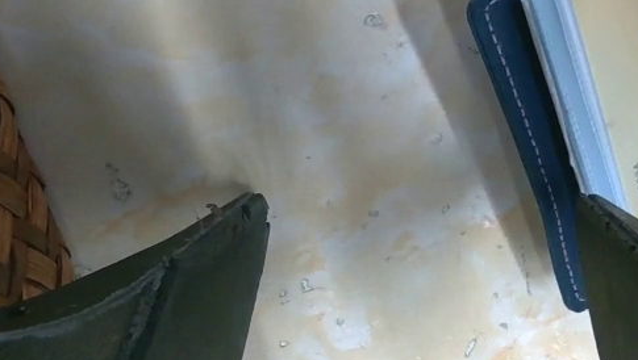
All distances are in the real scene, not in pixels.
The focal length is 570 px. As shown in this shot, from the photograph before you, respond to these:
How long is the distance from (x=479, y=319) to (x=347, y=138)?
2.94 inches

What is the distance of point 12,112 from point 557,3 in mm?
133

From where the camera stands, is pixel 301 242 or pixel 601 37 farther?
pixel 301 242

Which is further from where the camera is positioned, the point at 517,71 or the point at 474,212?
the point at 474,212

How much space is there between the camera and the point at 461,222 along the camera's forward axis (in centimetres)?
17.1

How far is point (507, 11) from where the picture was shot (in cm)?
14.4

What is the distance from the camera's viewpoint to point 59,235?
0.16m

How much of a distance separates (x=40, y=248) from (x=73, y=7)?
0.187 ft

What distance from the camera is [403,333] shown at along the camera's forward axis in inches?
7.06

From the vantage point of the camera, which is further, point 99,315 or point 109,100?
point 109,100

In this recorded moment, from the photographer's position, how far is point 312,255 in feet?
0.56

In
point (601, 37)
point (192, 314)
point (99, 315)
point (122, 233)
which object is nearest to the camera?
point (99, 315)

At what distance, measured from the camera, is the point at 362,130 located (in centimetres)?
16.0

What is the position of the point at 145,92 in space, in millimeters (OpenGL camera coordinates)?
(-43, 23, -153)

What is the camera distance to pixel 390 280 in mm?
174

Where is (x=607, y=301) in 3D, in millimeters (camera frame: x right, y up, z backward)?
(63, -27, -117)

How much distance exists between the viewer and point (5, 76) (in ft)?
0.49

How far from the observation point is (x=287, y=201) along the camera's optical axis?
164 millimetres

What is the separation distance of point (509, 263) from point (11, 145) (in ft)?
0.45

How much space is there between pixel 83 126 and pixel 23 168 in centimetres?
1.8

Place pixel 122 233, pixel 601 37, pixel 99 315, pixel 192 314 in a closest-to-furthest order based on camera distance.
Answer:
1. pixel 99 315
2. pixel 192 314
3. pixel 601 37
4. pixel 122 233

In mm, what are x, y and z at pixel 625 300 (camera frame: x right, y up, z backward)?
(61, -24, -106)

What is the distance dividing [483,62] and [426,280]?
0.226ft
